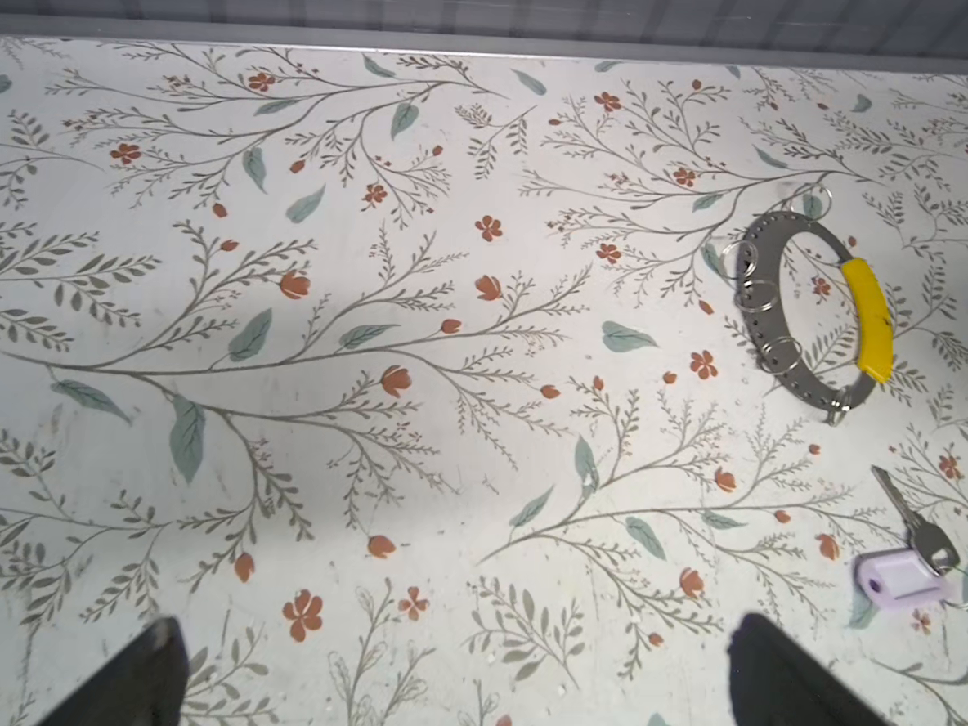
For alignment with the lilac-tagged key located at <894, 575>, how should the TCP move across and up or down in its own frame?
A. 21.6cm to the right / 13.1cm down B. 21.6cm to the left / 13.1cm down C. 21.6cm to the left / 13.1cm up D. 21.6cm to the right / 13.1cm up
A
